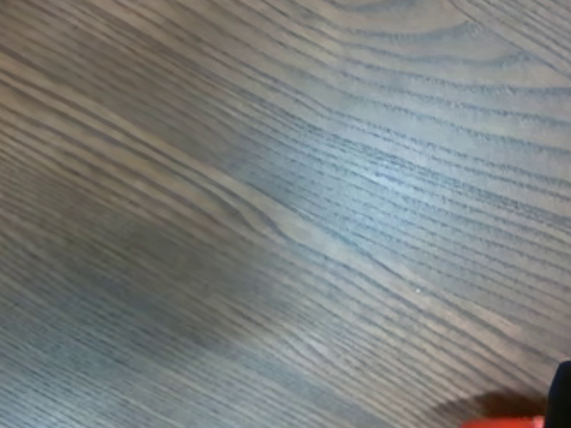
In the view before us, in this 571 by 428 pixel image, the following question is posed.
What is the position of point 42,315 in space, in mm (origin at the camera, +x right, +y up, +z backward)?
(-119, -49, -265)

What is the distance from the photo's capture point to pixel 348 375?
28.4cm

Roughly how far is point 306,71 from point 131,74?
84 mm

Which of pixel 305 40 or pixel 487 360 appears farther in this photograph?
pixel 487 360

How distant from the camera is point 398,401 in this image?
0.944 ft

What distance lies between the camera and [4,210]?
0.258m

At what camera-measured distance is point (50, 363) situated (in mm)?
267

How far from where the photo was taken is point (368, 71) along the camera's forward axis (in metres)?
0.273

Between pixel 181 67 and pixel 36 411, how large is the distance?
183mm

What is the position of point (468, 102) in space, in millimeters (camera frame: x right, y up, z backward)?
(89, 55, -279)

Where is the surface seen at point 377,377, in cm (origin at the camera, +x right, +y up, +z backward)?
(4.5, -8.2, -28.6)

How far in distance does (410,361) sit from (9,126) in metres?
0.227

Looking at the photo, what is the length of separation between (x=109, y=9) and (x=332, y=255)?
6.29 inches

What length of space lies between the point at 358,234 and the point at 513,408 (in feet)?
0.396

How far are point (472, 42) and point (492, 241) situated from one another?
9.9 cm

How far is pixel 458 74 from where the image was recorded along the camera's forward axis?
27.8cm

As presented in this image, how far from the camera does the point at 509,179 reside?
0.285 metres

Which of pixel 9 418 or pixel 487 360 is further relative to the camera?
pixel 487 360

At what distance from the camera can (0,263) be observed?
260 mm

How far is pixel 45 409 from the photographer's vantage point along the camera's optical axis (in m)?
0.269
